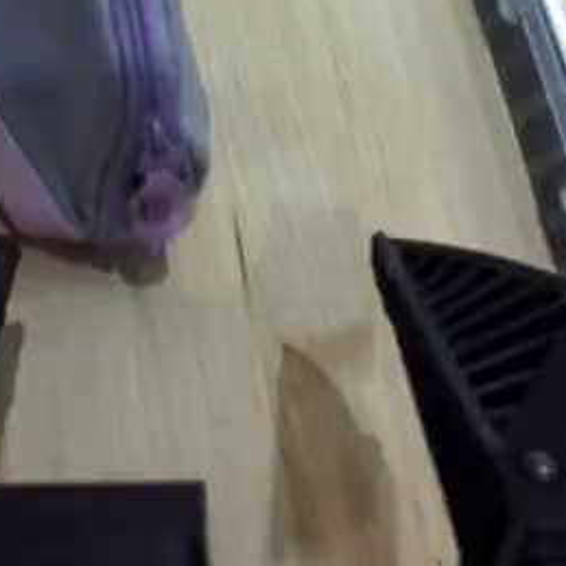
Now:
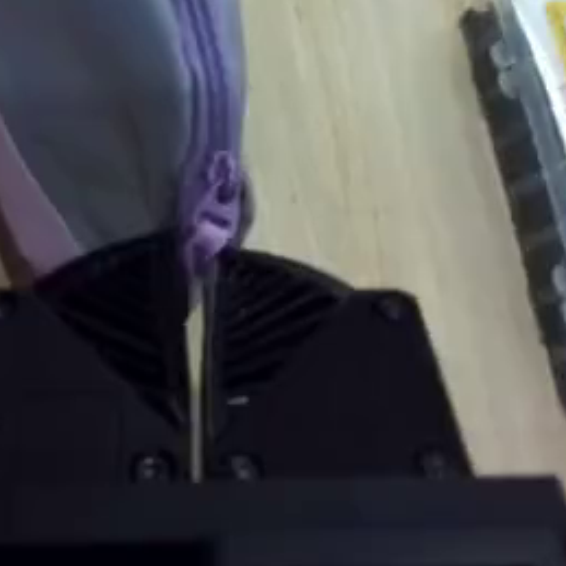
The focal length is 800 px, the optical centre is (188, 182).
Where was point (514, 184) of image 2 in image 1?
[519, 107]
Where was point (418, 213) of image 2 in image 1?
[423, 141]
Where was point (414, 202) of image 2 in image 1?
[418, 131]
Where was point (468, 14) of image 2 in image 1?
out of view
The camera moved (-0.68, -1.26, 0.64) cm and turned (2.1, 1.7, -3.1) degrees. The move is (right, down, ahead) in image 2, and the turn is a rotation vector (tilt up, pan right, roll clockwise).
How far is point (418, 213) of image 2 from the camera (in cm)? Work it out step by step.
Same point in image 1: (423, 141)
Lens distortion: small
Without the rotation = (423, 141) rotated by (-2.1, -1.7, 3.1) degrees = (398, 183)
Shift in y = 183 − 213 = -30 px
Pixels from centre = 183 − 182 = 1 px
Depth = (focal length × move down − pixels from centre × move ahead) ÷ shift = (800 × (-1.26) − 1 × 0.64) ÷ (-30) = (-1008 − 0.64) ÷ (-30) = -1008.64 ÷ (-30) = 33.6 cm
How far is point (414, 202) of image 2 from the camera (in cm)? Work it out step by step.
Same point in image 1: (418, 131)
Lens distortion: small
Without the rotation = (418, 131) rotated by (-2.1, -1.7, 3.1) degrees = (394, 172)
Shift in y = 172 − 202 = -30 px
Pixels from centre = 172 − 182 = -10 px
Depth = (focal length × move down − pixels from centre × move ahead) ÷ shift = (800 × (-1.26) − (-10) × 0.64) ÷ (-30) = (-1008 − (-6.4)) ÷ (-30) = -1001.6 ÷ (-30) = 33.4 cm
